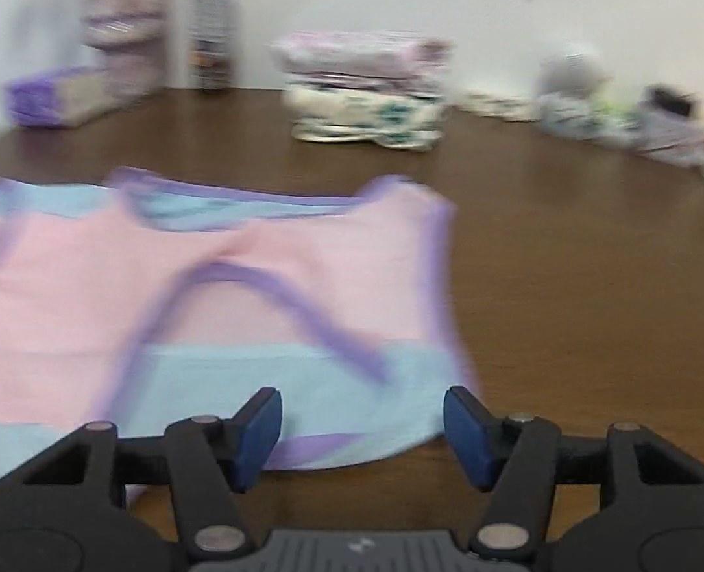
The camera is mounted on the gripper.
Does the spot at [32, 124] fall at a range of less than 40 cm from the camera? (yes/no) No.
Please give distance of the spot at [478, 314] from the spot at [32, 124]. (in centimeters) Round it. Just about 65 cm.
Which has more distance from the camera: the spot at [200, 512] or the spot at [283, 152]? The farther one is the spot at [283, 152].
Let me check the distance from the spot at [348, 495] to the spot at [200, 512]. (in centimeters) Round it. About 12 cm, straight-line.
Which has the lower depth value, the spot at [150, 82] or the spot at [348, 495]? Should be the spot at [348, 495].
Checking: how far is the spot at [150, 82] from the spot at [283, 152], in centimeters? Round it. ~39 cm
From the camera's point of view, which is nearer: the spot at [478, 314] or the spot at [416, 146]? The spot at [478, 314] is closest.
